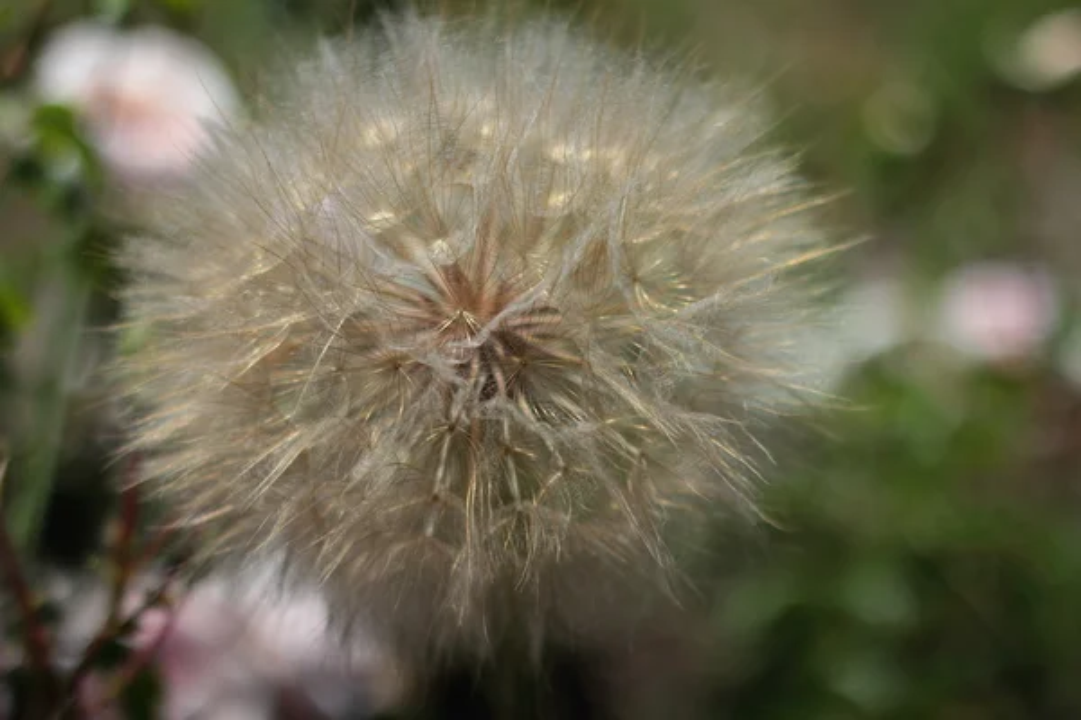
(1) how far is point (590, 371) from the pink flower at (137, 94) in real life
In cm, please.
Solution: ~21.6 cm
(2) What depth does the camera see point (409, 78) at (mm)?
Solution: ~403 mm
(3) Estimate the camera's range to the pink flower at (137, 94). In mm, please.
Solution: ~533 mm
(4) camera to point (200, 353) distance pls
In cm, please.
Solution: ~39.4 cm
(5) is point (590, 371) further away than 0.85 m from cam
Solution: No
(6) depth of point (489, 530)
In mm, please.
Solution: ~376 mm
